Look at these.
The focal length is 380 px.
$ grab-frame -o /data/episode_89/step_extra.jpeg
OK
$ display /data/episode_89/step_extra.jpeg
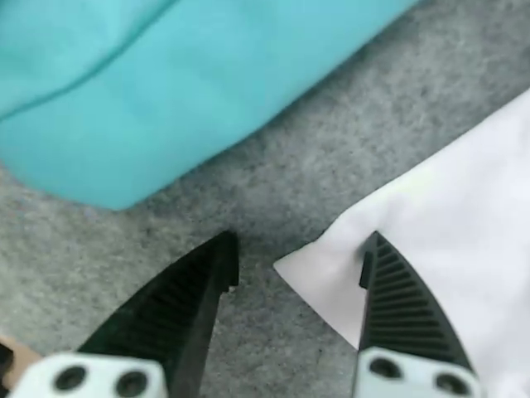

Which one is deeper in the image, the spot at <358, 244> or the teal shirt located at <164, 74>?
The spot at <358, 244>
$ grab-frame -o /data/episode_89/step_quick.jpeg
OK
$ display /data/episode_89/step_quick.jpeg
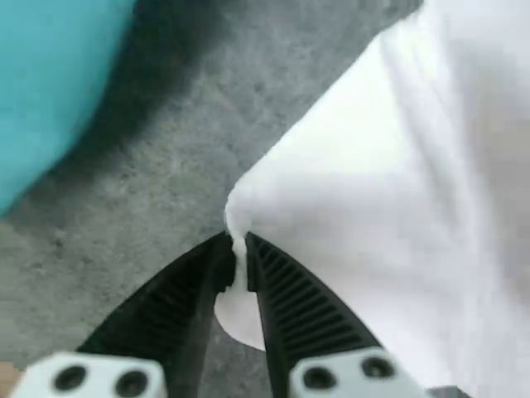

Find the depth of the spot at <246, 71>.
~0.103 m
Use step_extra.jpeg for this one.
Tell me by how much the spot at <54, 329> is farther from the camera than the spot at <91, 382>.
~0.060 m
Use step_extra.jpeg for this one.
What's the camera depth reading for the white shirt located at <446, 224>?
~0.103 m
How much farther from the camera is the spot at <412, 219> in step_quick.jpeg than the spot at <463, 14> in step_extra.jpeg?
0.049 m
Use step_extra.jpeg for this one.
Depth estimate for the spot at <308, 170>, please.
~0.095 m
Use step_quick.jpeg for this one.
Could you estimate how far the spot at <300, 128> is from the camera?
~0.111 m
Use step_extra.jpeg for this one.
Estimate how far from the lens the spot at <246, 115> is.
~0.088 m
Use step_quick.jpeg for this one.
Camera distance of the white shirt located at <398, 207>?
~0.122 m
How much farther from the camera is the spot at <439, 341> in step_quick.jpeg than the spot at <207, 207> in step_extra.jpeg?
0.049 m
